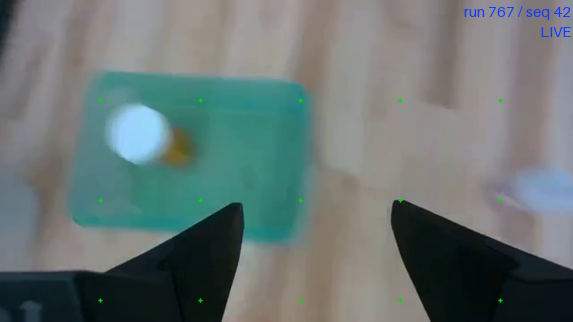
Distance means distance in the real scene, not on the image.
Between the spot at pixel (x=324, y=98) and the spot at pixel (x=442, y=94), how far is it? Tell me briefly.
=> Straight line: 11.7 centimetres.
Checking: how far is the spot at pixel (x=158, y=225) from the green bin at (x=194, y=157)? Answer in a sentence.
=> They're about 7.6 centimetres apart.
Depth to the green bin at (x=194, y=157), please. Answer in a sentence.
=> The depth is 29.2 centimetres.
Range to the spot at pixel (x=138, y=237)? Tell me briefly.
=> Approximately 28.5 centimetres.
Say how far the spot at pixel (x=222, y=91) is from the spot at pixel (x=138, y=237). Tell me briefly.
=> ~16.6 centimetres
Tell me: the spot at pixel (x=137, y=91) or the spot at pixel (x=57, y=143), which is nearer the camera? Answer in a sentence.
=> It's the spot at pixel (x=137, y=91).
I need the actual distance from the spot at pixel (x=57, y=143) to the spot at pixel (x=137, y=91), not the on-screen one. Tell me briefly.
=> 12.3 centimetres or so.
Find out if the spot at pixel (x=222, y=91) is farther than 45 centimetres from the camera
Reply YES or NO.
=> NO
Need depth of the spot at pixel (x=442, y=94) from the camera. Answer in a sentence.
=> The depth is 28.7 centimetres.
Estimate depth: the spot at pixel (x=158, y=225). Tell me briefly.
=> 28.5 centimetres from the camera.
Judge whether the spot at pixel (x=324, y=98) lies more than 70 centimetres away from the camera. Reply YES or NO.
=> NO
